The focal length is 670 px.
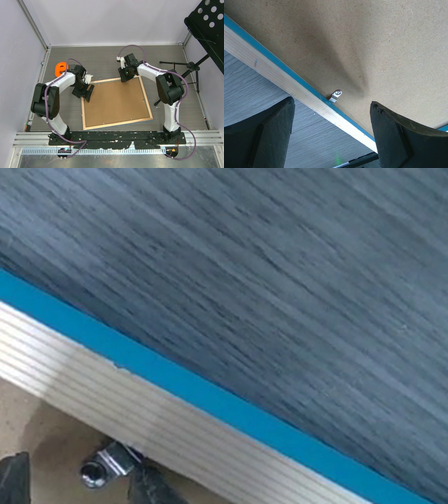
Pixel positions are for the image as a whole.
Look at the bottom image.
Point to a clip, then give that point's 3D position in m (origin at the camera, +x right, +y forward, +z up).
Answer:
(104, 466), at (-0.028, 0.149, -0.030)

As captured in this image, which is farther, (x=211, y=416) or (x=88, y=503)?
(x=88, y=503)

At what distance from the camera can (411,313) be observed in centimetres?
15.0

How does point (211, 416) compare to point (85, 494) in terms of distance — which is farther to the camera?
point (85, 494)

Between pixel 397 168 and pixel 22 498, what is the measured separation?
99 millimetres

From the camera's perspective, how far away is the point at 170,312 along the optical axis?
14.9 centimetres

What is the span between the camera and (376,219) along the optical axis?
0.476 ft

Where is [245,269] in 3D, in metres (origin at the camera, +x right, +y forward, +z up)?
(0.004, 0.147, 0.014)

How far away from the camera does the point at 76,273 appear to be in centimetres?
14.6

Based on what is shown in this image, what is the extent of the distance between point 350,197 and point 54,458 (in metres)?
0.086

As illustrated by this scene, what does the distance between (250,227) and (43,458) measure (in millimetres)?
70

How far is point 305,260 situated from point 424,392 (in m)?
0.039

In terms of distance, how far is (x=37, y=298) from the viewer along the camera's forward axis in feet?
0.463

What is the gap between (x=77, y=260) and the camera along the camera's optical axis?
14.6 cm

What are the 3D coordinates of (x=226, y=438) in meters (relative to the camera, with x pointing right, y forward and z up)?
(0.000, 0.136, -0.021)

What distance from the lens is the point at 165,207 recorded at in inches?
5.64

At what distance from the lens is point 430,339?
0.152 m
